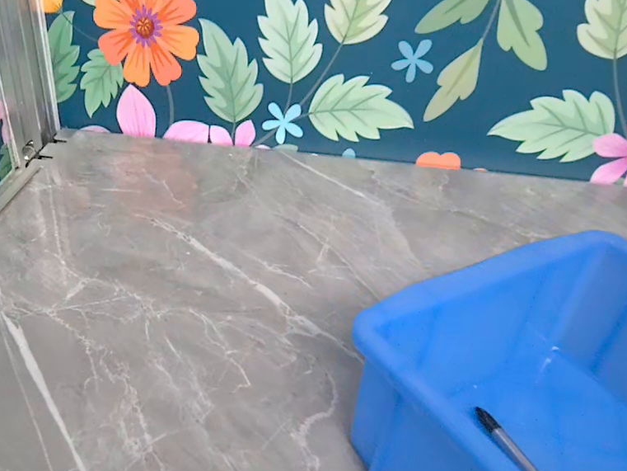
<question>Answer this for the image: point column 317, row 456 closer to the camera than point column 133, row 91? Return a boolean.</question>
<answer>True</answer>
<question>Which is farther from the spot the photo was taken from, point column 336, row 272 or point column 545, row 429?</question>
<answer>point column 336, row 272</answer>
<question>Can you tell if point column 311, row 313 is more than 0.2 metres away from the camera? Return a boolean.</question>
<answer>True</answer>
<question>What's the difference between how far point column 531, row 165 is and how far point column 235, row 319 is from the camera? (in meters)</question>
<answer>0.193</answer>
